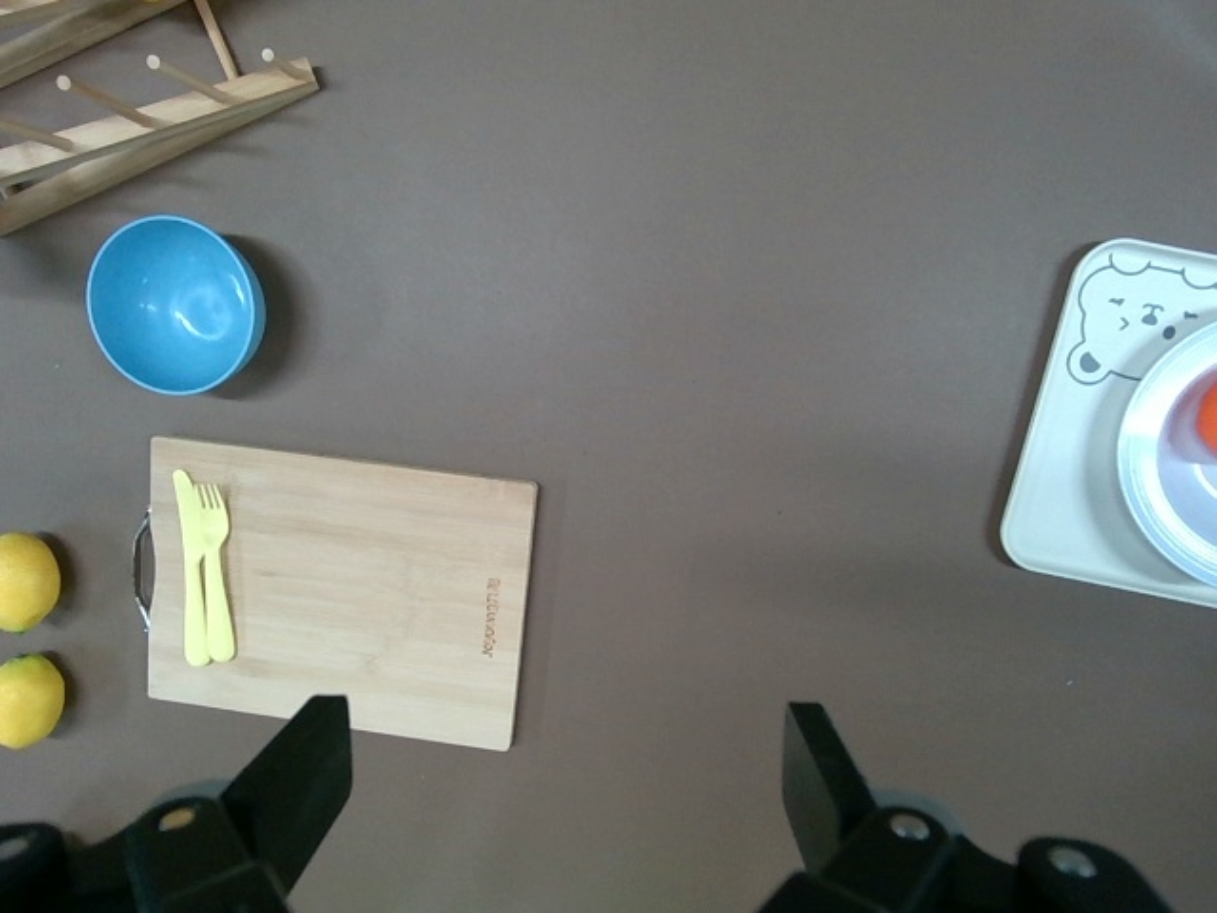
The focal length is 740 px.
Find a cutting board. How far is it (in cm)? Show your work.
Position in the image: (377, 579)
Endpoints: (156, 571), (524, 617)
Apparent span = sqrt((524 - 156)**2 + (617 - 571)**2) = 371 px
True span ~ 32.5 cm
Depth = focal length * true span / apparent span = 740 * 32.5 / 371 = 64.8 cm
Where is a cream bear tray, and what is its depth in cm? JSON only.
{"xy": [1138, 295], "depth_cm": 57.0}
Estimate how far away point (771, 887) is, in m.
0.660
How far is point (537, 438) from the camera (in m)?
0.613
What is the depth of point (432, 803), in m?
0.665
